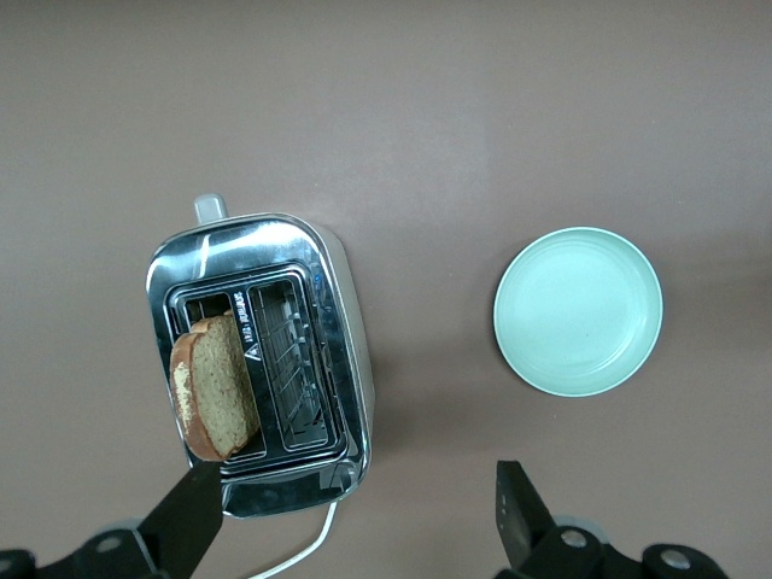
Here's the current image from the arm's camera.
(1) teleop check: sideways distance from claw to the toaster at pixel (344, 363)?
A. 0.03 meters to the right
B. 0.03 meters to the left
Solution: B
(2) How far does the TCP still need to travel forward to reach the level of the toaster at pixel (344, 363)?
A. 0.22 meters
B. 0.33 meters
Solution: A
